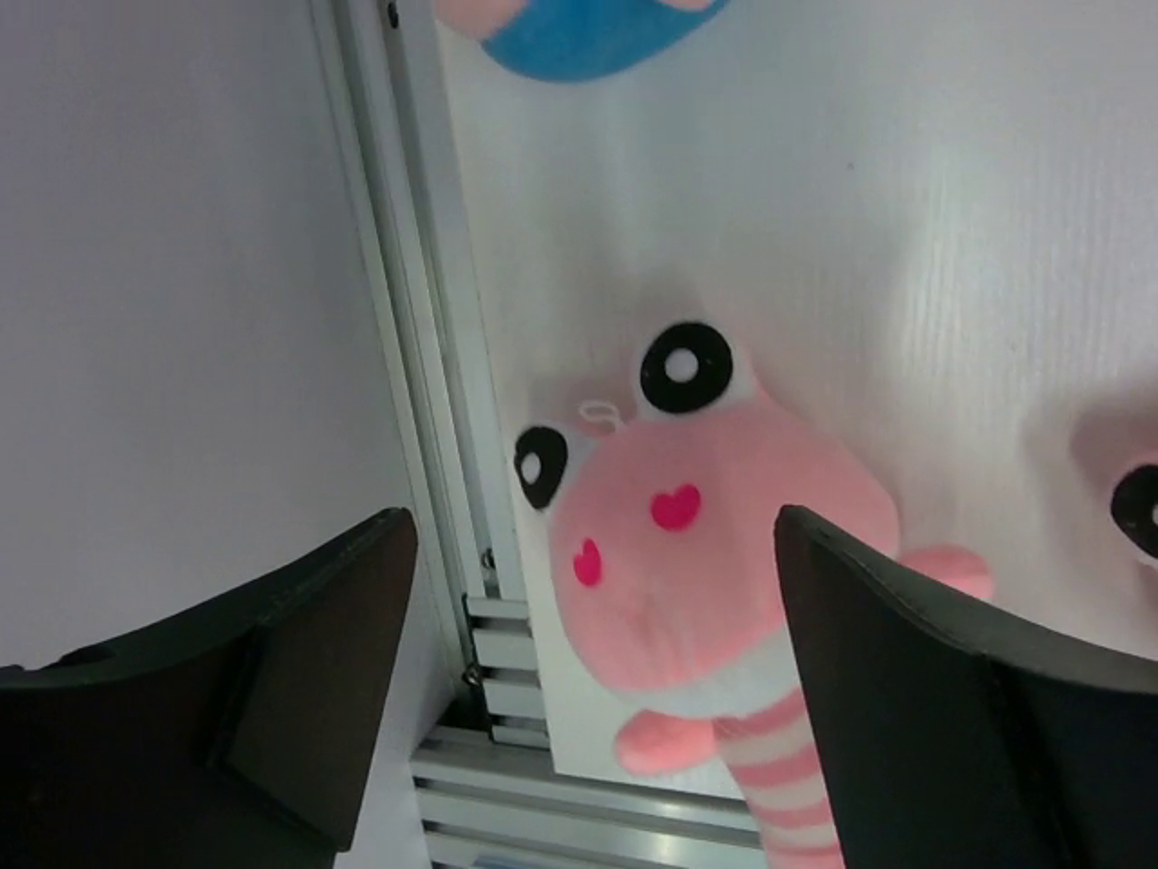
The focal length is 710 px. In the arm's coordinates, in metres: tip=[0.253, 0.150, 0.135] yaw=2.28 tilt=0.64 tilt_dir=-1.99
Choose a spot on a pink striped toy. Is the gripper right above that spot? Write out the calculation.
Pink striped toy: pixel (661, 507)
Spot straight below the gripper: (663, 438)
Gap right in the picture ≈ 0.003 m
Gap up in the picture ≈ -0.016 m
Picture right, in the arm's axes = (cos(yaw), sin(yaw)) = (cos(2.28), sin(2.28)) = (-0.651, 0.759)
Picture up, in the arm's axes = (-sin(yaw), cos(yaw)) = (-0.759, -0.651)
Move = gap right × picture right + gap up × picture up = 0.003 × (-0.651, 0.759) + (-0.016) × (-0.759, -0.651) = (0.010, 0.013) m
Goal = tip + move = (0.253, 0.150) + (0.010, 0.013) = (0.263, 0.163) m
Distance to move = √(0.010² + 0.013²) = 0.016 m
Lined up (within 0.02 m)? 0.016 < 0.02, so yes
